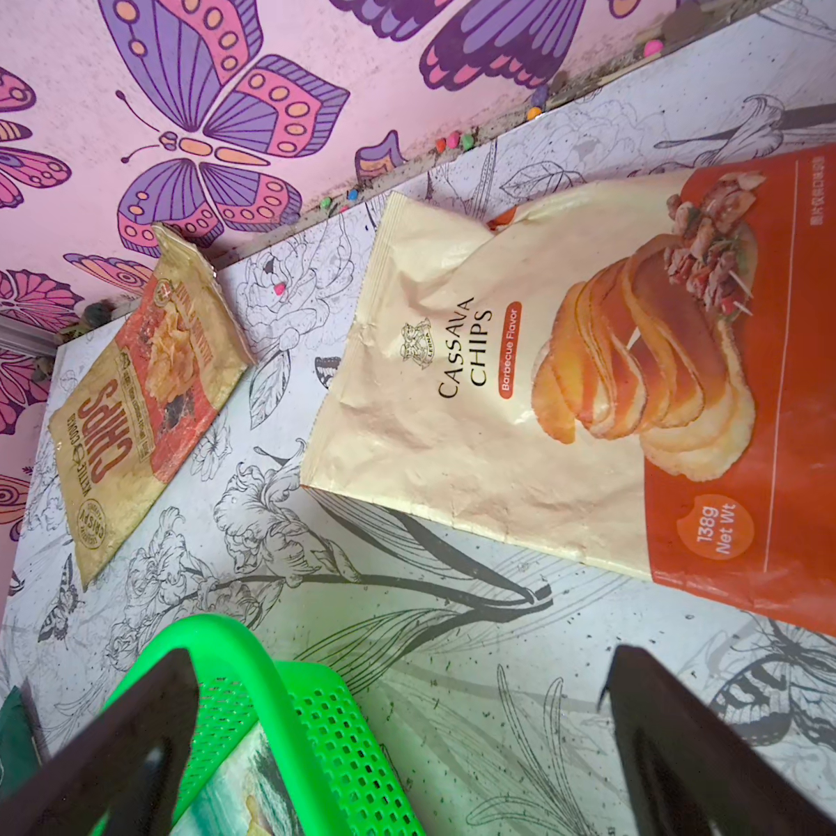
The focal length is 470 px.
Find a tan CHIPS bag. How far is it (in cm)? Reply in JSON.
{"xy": [140, 410], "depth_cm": 46.1}
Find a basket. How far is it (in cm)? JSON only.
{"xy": [340, 761], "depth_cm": 22.8}
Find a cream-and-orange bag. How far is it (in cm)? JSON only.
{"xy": [641, 384], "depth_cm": 22.3}
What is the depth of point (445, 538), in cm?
27.8
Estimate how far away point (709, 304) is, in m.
0.210
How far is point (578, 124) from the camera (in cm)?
29.0
